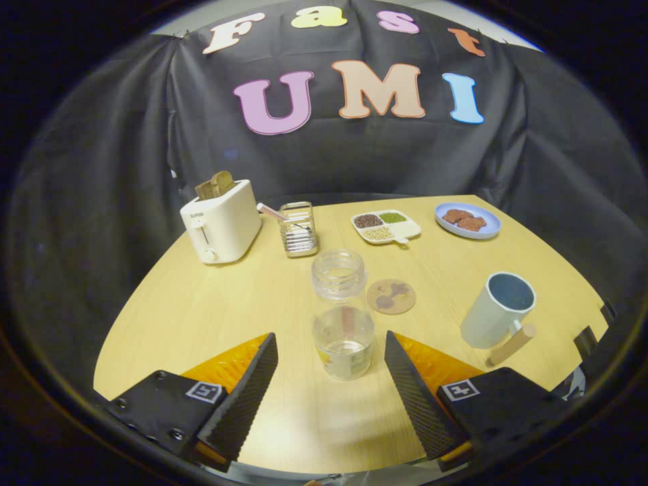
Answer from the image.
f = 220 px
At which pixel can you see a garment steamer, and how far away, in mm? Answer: not in this picture
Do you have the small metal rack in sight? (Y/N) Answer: Y
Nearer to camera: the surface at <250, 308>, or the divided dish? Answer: the surface at <250, 308>
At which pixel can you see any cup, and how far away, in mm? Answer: <497, 310>, 183 mm
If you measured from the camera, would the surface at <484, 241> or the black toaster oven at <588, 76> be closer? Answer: can't see any black toaster oven
